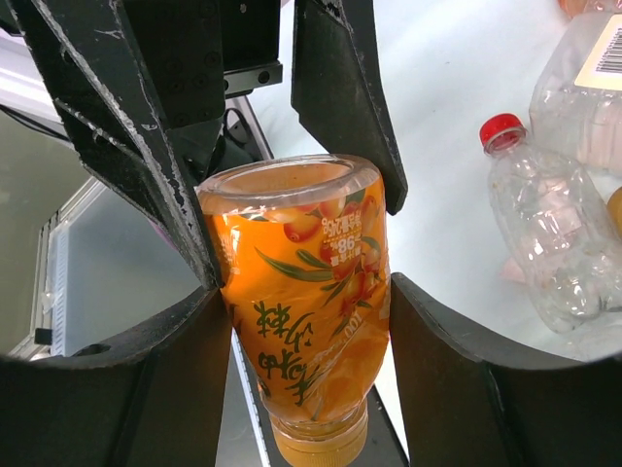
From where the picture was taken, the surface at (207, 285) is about 114 millimetres away.
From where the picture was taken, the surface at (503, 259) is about 292 millimetres away.
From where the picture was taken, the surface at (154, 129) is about 97 millimetres away.
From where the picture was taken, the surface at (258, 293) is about 106 millimetres away.
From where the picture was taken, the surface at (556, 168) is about 257 millimetres away.
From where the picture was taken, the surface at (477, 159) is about 331 millimetres away.
